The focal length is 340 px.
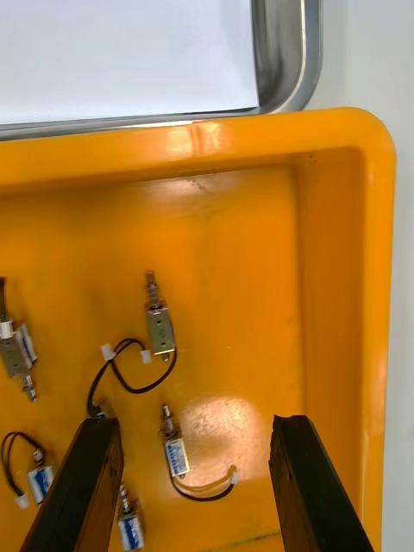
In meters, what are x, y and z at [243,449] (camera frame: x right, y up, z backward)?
(0.035, -0.143, -0.264)

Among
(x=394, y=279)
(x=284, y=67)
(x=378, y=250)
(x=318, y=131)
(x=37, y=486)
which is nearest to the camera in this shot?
(x=318, y=131)

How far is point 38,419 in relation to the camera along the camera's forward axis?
0.229 meters

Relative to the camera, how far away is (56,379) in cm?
22.4

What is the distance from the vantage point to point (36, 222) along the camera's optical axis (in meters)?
0.201

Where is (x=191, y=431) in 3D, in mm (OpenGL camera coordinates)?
(-5, -122, -252)

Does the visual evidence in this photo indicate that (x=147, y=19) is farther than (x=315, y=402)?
No

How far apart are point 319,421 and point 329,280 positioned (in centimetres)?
11.1

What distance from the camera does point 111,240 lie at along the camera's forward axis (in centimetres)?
21.1

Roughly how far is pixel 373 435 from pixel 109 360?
17.0cm

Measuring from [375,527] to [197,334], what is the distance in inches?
6.78

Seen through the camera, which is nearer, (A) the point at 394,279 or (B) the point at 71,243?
(B) the point at 71,243

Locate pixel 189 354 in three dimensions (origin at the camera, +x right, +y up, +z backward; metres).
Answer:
(-0.007, -0.060, -0.237)

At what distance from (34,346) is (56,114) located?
5.61 inches

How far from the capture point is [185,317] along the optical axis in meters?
0.231

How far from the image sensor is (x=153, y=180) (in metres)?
0.207

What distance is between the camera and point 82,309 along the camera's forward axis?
21.7 centimetres

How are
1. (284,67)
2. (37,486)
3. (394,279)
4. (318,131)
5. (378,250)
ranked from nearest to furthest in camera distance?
(318,131)
(378,250)
(284,67)
(37,486)
(394,279)

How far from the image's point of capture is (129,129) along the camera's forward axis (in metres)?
0.137

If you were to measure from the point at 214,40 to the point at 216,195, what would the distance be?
0.089 meters

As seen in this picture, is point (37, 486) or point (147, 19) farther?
point (37, 486)

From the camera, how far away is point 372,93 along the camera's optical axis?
0.725 feet
